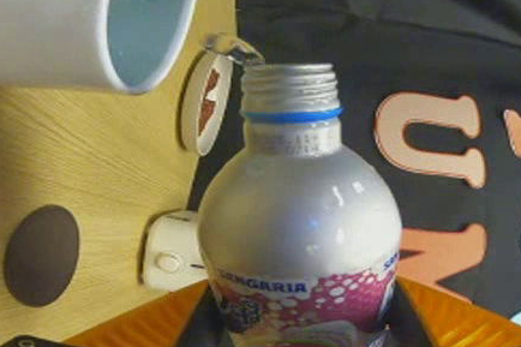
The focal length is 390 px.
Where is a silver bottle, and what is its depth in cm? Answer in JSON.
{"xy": [298, 208], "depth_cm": 10.2}
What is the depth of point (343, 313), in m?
0.109
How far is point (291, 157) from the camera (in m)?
0.109
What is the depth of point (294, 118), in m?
0.105
